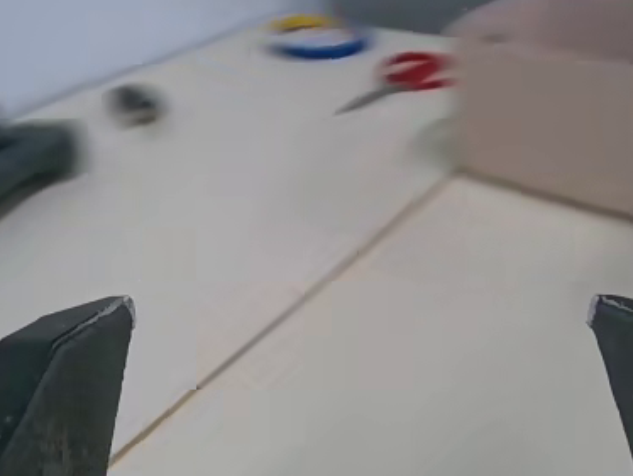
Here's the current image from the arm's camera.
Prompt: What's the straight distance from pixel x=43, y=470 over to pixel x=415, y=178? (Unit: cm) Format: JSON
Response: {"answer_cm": 43.3}

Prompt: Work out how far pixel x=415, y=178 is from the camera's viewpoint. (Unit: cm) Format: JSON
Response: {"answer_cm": 48.1}

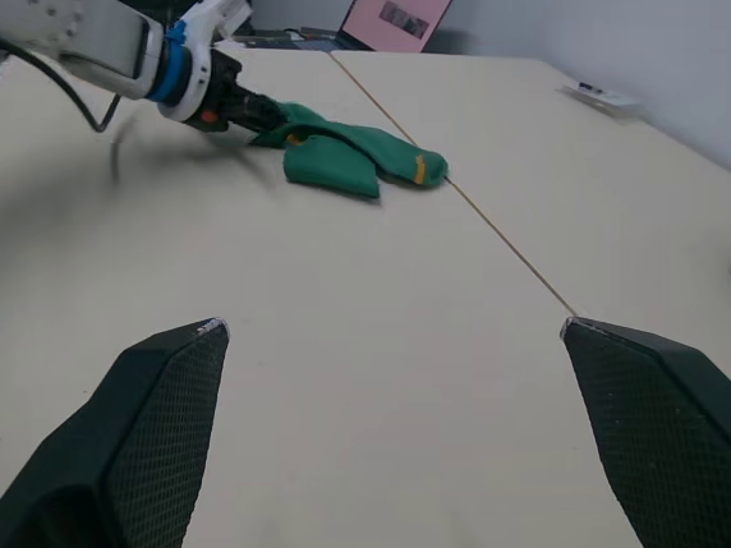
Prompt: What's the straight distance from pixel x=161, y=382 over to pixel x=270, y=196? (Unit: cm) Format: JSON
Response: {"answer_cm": 33.1}

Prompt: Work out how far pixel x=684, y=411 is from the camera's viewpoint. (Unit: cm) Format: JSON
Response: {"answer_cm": 6.7}

